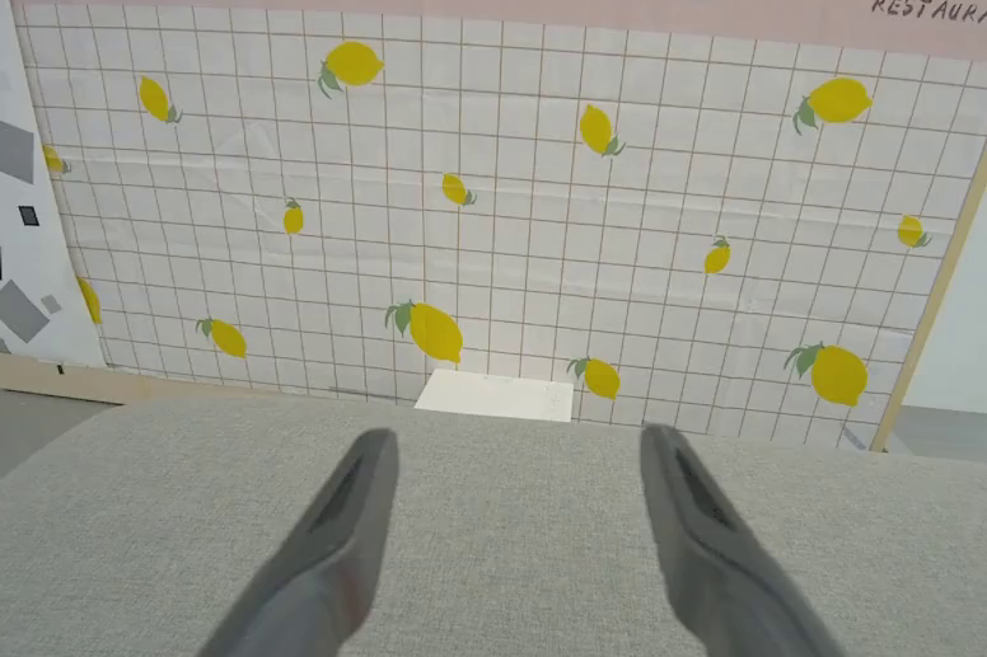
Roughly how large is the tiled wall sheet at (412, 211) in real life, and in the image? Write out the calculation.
Real size ≈ 121.8 cm
Edges: (55, 185), (943, 251)
Apparent size = √((943 - 55)² + (251 - 185)²) = 890 px
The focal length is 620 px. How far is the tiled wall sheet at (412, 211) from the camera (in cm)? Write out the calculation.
Distance = focal length × real size / apparent size = 620 × 121.8 / 890 = 84.8 cm
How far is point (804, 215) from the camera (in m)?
0.78
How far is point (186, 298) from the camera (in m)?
0.95
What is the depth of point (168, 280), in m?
0.94
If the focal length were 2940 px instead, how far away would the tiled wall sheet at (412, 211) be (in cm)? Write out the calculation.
Distance = focal length × real size / apparent size = 2940 × 121.8 / 890 = 402.4 cm
